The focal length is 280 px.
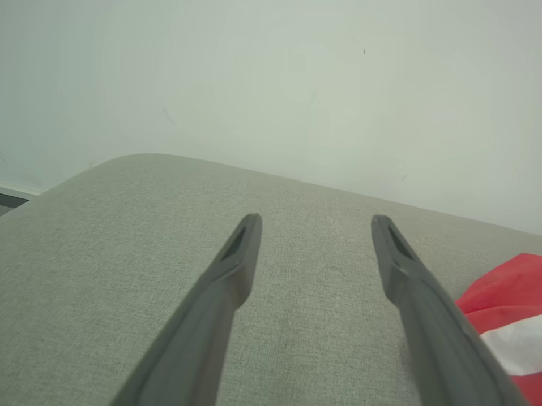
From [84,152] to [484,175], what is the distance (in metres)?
1.012

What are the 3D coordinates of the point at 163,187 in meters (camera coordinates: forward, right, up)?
(0.399, -0.147, 0.021)

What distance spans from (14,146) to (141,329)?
0.814m

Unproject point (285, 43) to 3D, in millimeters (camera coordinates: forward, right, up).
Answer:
(577, 30, 332)

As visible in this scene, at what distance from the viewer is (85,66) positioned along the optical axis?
64.3cm

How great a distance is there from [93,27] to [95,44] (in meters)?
0.032

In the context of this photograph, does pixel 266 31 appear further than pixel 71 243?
Yes

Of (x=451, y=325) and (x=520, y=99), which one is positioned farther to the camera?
(x=520, y=99)

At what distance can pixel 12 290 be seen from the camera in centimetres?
22.9

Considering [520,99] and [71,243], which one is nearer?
[71,243]

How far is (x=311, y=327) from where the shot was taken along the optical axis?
227 mm

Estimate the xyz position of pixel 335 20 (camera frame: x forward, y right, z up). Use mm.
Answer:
(546, 130, 369)

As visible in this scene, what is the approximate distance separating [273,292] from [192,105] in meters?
0.532

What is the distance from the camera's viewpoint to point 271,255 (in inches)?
11.57

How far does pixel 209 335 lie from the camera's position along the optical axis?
6.5 centimetres

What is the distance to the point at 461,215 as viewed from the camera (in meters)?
0.676

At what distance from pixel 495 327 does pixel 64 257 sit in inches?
14.87

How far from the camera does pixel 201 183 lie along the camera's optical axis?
0.423 m

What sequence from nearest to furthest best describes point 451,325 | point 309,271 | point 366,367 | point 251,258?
point 451,325 < point 251,258 < point 366,367 < point 309,271

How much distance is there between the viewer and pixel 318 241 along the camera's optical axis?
326mm

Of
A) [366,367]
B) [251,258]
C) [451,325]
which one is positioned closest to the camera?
[451,325]

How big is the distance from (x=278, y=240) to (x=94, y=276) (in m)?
0.178

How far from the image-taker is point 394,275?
77mm
